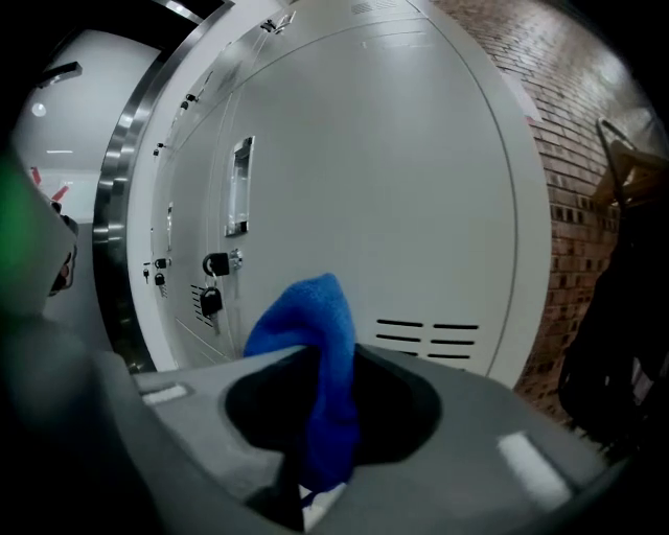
Say whether the cloth located at (337,362) sits closer to the lens than the spot at pixel (399,369) does.
Answer:
No
Find the depth of the door located at (397,209). Give it in inches.
Answer:
That's 3.6 in.
Is the spot at pixel (456,330) located more distant from the camera compared to the spot at pixel (277,169)?
Answer:
No
Distance of the spot at pixel (276,265) from the lens, in inches?
Answer:
5.2 in.
From the camera, how far is the spot at pixel (455,306), in inches?
Answer:
Roughly 3.2 in from the viewpoint.
If I'm looking through this camera, how far away is the spot at pixel (423,268), in inches?
Answer:
Looks like 3.5 in.
What distance separates the spot at pixel (469,175) from the camera, in inches?
Answer:
The depth is 2.7 in.
